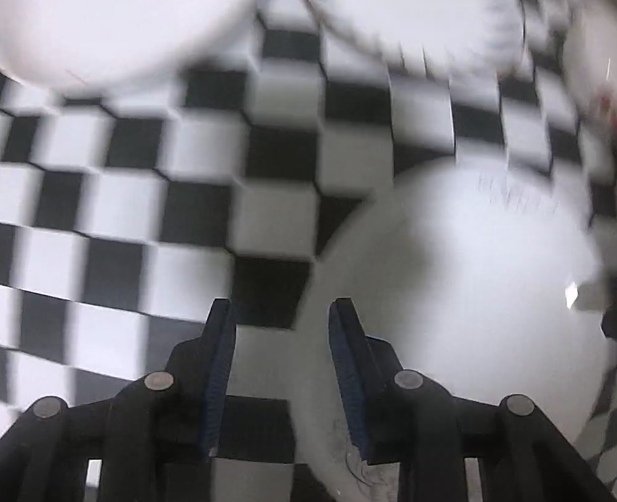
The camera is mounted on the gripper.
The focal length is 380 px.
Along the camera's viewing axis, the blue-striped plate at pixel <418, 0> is 252 millimeters out.
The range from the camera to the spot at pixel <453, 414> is 70 millimeters.
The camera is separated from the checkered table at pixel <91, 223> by 195 millimeters.
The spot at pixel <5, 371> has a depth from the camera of 172 millimeters.
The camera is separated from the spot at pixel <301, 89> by 224 millimeters.
